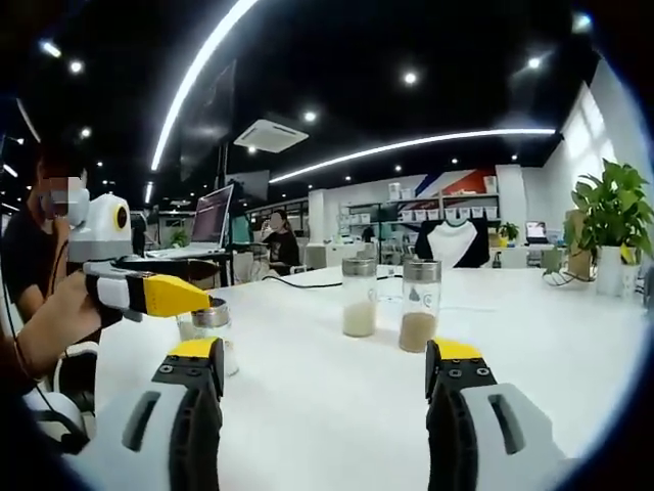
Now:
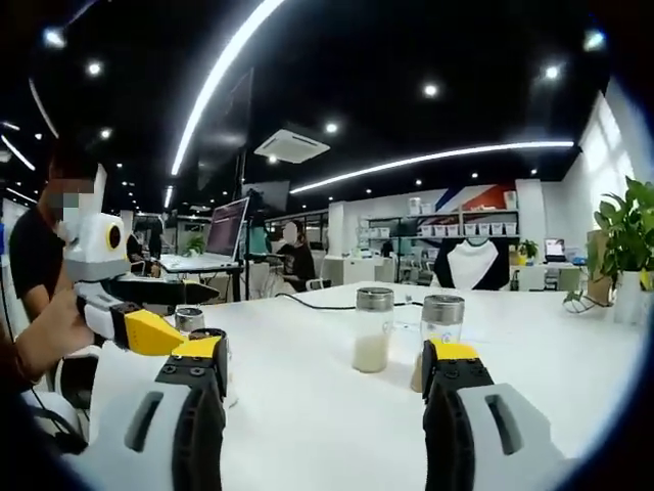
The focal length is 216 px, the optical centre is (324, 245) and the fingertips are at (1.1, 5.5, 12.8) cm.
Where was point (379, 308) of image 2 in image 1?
[363, 274]
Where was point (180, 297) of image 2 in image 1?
[185, 272]
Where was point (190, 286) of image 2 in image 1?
[193, 263]
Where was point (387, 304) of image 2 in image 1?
[371, 270]
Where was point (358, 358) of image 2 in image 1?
[347, 324]
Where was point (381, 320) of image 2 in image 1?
[366, 287]
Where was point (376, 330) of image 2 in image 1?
[362, 298]
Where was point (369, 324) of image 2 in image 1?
[355, 292]
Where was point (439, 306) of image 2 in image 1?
[418, 265]
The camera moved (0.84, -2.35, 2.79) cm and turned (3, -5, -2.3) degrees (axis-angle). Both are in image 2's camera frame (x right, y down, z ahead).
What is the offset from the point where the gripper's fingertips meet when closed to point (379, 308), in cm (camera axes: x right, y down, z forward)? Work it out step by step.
Match in image 1: (363, 274)
Lens distortion: too large to triangulate
Depth ~ 27.1 cm
Right of the camera ~ 7.4 cm
Down from the camera ~ 8.4 cm
Offset = (right, down, depth) - fingertips = (7.4, 8.4, 27.1) - (1.1, 5.5, 12.8) = (6.3, 2.9, 14.3) cm
Between the fingers? no
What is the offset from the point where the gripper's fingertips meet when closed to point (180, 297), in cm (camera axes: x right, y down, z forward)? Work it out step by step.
Match in image 1: (185, 272)
Lens distortion: too large to triangulate
Depth ~ 20.2 cm
Right of the camera ~ -16.5 cm
Down from the camera ~ 5.9 cm
Offset = (right, down, depth) - fingertips = (-16.5, 5.9, 20.2) - (1.1, 5.5, 12.8) = (-17.6, 0.4, 7.4) cm
Between the fingers? no
